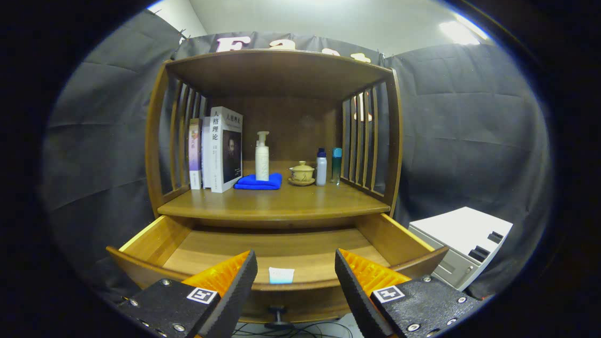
Which one is more distant from the lens: the spot at (x=423, y=231) or the spot at (x=195, y=77)?
Answer:
spot at (x=423, y=231)
Give me the depth of the spot at (x=260, y=165). Report lengths in m. Just the number.
Answer:
0.528
what is distance of the spot at (x=335, y=231) to the camera
Report lengths in m. Just the number.
Answer:
0.450
What's the length of the vector from the countertop at (x=279, y=204) to the folded blue cloth at (x=255, y=184)? Report lengths in m. Just the number.
Answer:
0.149
In this picture, how far from the camera is the countertop at (x=279, y=204)? Report lengths in m. Just the number.
Answer:
0.367
